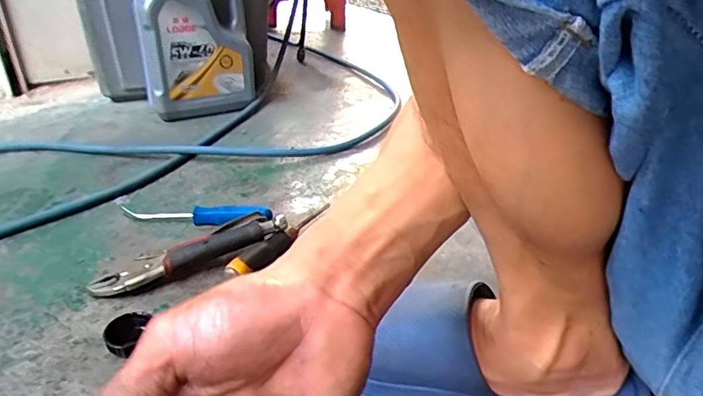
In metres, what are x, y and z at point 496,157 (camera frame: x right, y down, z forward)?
(0.061, -0.017, 0.215)

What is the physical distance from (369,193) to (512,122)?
0.120m

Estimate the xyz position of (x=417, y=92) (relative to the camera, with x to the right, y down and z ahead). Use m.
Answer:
(0.033, -0.053, 0.254)

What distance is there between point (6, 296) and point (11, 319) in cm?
3.8

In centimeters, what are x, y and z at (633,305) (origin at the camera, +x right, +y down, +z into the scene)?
(15.9, 6.1, 28.6)

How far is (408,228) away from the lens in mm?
288

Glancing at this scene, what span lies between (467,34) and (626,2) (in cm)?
6.3

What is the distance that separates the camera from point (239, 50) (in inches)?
38.41

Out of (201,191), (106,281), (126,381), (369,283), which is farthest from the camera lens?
(201,191)

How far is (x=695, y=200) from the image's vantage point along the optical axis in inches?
8.51

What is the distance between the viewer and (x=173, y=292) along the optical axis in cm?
54.4

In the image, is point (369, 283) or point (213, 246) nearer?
point (369, 283)

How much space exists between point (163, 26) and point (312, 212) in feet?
1.514

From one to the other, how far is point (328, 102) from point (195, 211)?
0.543 m

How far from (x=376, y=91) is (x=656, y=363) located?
956mm

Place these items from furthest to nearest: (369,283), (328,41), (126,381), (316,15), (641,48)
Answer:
(316,15)
(328,41)
(369,283)
(126,381)
(641,48)

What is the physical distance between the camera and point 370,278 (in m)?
0.257

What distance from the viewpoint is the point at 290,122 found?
1003 mm

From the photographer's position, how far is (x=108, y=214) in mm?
675

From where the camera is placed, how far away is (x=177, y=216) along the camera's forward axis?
2.162 ft

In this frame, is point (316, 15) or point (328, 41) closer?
point (328, 41)

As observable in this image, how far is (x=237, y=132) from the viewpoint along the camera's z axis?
3.071 feet

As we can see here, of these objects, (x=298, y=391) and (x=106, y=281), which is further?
(x=106, y=281)
